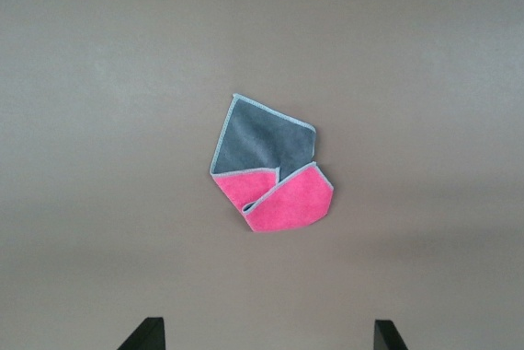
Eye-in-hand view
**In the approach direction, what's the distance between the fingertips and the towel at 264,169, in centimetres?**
38.8 centimetres.

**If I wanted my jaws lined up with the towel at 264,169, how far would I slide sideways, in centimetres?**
3.4 centimetres to the left.

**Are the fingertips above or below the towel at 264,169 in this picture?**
Below.

